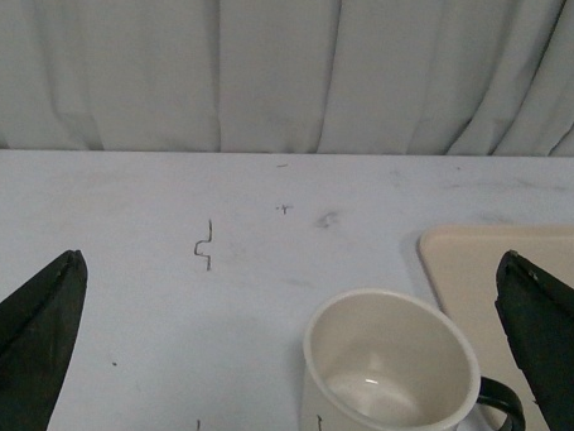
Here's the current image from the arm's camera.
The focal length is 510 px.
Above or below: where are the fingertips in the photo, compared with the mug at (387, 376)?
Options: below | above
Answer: above
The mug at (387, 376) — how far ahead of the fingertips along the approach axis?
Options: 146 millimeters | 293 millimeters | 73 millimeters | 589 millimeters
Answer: 146 millimeters
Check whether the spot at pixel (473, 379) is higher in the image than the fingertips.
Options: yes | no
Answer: no
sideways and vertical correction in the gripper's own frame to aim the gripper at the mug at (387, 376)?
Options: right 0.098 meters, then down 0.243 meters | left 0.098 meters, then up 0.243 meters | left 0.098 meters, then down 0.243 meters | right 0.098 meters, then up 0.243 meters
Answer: right 0.098 meters, then down 0.243 meters
